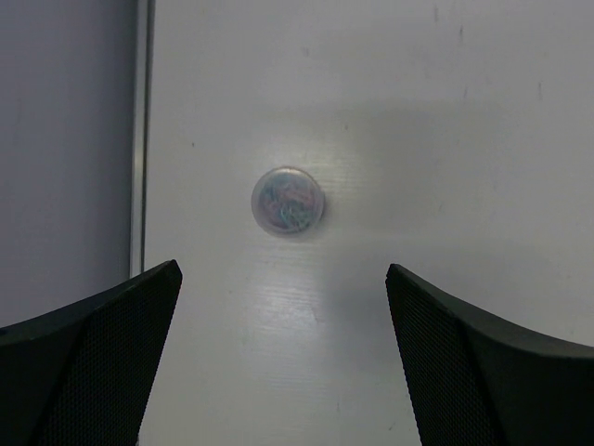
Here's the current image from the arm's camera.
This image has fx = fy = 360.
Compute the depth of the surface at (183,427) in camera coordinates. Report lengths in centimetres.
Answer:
roughly 37.4 centimetres
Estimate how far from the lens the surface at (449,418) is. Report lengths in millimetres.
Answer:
roughly 88 millimetres
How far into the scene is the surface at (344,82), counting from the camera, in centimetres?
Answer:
roughly 34.0 centimetres
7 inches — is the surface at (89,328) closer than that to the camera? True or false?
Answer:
true
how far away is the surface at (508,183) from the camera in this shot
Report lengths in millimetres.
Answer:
roughly 326 millimetres
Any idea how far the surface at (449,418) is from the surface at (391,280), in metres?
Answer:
roughly 0.061 metres
